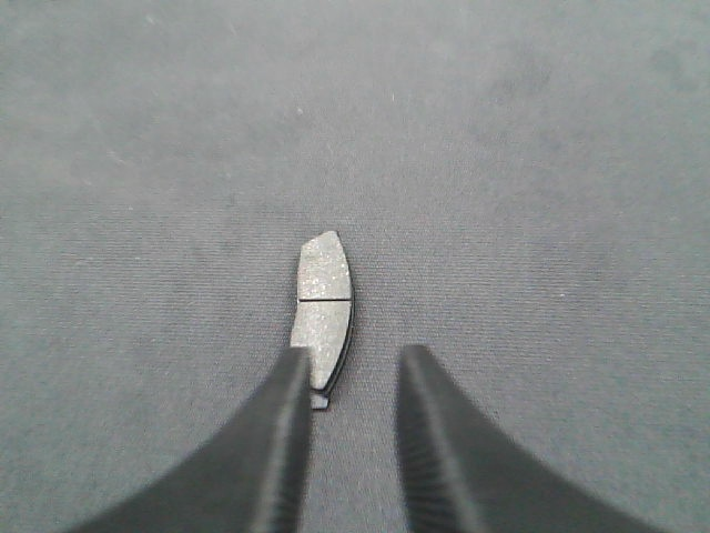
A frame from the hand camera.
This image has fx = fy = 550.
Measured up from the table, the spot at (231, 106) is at 0.0 cm.
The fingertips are 19.0 cm off the table.
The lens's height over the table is 31.0 cm.
